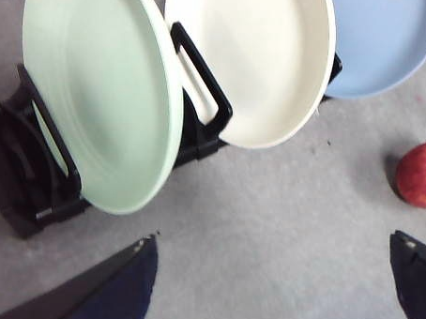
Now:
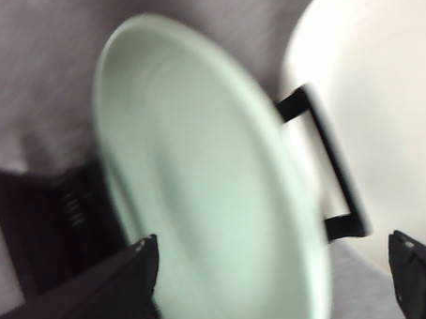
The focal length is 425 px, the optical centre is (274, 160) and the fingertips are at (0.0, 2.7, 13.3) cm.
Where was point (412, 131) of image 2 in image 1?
[252, 43]
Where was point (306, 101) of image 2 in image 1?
[179, 34]
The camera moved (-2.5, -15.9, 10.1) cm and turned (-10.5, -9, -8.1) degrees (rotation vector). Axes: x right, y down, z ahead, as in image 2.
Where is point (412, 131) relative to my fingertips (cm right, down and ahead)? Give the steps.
Same point in image 1: (252, 43)
Lens distortion: small
Corrected for the turn = (252, 43) rotated by (10.5, 9, 8.1) degrees = (344, -45)
Disparity in y = -45 - 131 = -176 px
Pixels from centre = -45 - 160 = -205 px
Depth = (focal length · move down - pixels from centre · move ahead) / disparity = (425 · (-15.9) - (-205) · 10.1) / (-176) = (-6757.5 - (-2070.5)) / (-176) = -4687 / (-176) = 26.6 cm
Right of the camera = (x - centre x) · depth / focal length = (412 - 274) · 26.6 / 425 = 8.6 cm
Down from the camera = (y - centre y) · depth / focal length = (131 - 160) · 26.6 / 425 = -1.8 cm
Offset = (right, down, depth) - fingertips = (8.6, -1.8, 26.6) - (0.0, 2.7, 13.3) = (8.6, -4.5, 13.3) cm
Between the fingers? no
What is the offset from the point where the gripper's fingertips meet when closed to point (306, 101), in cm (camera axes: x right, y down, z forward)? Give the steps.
Same point in image 1: (179, 34)
Lens distortion: small
Corrected for the turn = (179, 34) rotated by (10.5, 9, 8.1) degrees = (268, -61)
Disparity in y = -61 - 101 = -162 px
Pixels from centre = -61 - 160 = -221 px
Depth = (focal length · move down - pixels from centre · move ahead) / disparity = (425 · (-15.9) - (-221) · 10.1) / (-162) = (-6757.5 - (-2232.1)) / (-162) = -4525.4 / (-162) = 27.9 cm
Right of the camera = (x - centre x) · depth / focal length = (306 - 274) · 27.9 / 425 = 2.1 cm
Down from the camera = (y - centre y) · depth / focal length = (101 - 160) · 27.9 / 425 = -3.9 cm
Offset = (right, down, depth) - fingertips = (2.1, -3.9, 27.9) - (0.0, 2.7, 13.3) = (2.1, -6.6, 14.6) cm
Between the fingers? no
